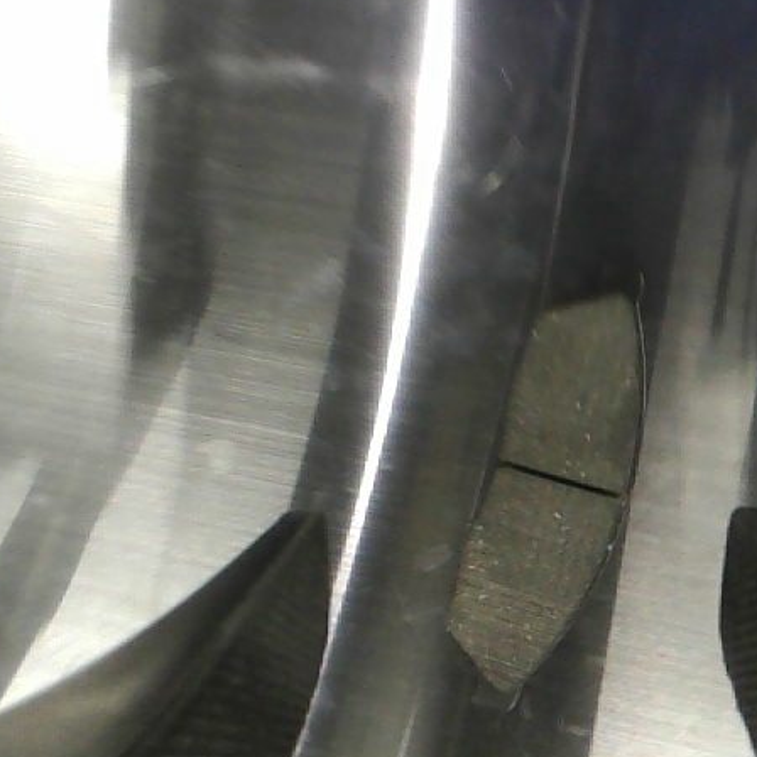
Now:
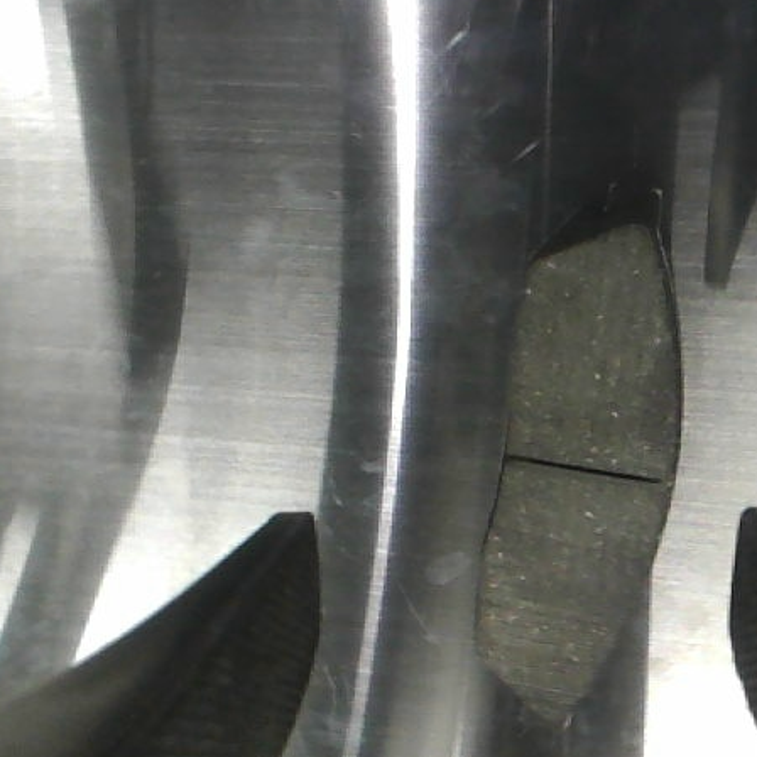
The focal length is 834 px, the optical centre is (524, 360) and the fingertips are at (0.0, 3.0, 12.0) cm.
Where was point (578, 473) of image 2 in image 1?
[552, 481]
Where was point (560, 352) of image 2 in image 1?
[552, 383]
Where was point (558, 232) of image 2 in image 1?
[560, 294]
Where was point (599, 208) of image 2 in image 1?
[594, 281]
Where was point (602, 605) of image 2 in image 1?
[557, 593]
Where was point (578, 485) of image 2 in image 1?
[552, 491]
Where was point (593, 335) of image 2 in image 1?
[579, 373]
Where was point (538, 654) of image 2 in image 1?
[499, 631]
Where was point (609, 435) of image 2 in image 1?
[581, 452]
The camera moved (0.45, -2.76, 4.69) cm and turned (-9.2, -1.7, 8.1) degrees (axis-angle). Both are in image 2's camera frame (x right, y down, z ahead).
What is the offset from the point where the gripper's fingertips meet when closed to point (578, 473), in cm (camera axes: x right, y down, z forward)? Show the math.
Match in image 1: (552, 481)
Lens distortion: small
With the camera's turn undone = (552, 481) rotated by (9.2, 1.7, -8.1) degrees = (584, 340)
Shift in y = 340 - 473 = -133 px
Pixels from centre = 340 - 360 = -20 px
Depth = (focal length · move down - pixels from centre · move ahead) / shift = (834 · (-2.76) - (-20) · 4.69) / (-133) = (-2301.84 - (-93.8)) / (-133) = -2208.04 / (-133) = 16.6 cm
Right of the camera = (x - centre x) · depth / focal length = (578 - 524) · 16.6 / 834 = 1.1 cm
Down from the camera = (y - centre y) · depth / focal length = (473 - 360) · 16.6 / 834 = 2.2 cm
From the fingertips = (right, down, depth) - fingertips = (1.1, 2.2, 16.6) - (0.0, 3.0, 12.0) = (1.1, -0.8, 4.6) cm
Is that point where the fingertips would close? no
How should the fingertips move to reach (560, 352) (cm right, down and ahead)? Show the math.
Match in image 1: (552, 383)
Lens distortion: small
With the camera's turn undone = (552, 383) rotated by (9.2, 1.7, -8.1) degrees = (571, 243)
Shift in y = 243 - 352 = -109 px
Pixels from centre = 243 - 360 = -117 px
Depth = (focal length · move down - pixels from centre · move ahead) / shift = (834 · (-2.76) - (-117) · 4.69) / (-109) = (-2301.84 - (-548.73)) / (-109) = -1753.11 / (-109) = 16.1 cm
Right of the camera = (x - centre x) · depth / focal length = (560 - 524) · 16.1 / 834 = 0.7 cm
Down from the camera = (y - centre y) · depth / focal length = (352 - 360) · 16.1 / 834 = -0.2 cm
From the fingertips = (right, down, depth) - fingertips = (0.7, -0.2, 16.1) - (0.0, 3.0, 12.0) = (0.7, -3.2, 4.1) cm
Is that point where the fingertips would close? no
